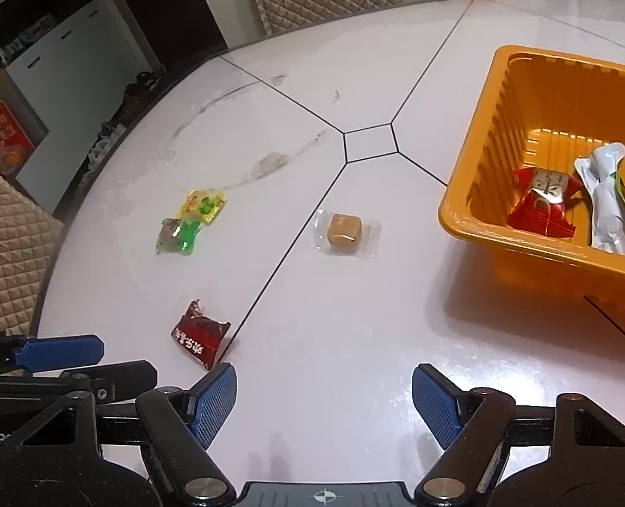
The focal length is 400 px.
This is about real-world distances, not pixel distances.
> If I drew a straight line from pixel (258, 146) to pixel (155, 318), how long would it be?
about 195 mm
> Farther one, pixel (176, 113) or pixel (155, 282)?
pixel (176, 113)
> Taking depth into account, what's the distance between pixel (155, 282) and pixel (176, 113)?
about 300 mm
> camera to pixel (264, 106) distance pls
about 447 mm
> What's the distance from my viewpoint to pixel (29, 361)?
about 178 mm
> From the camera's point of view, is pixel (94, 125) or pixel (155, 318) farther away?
pixel (94, 125)
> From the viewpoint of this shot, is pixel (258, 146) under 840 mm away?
yes
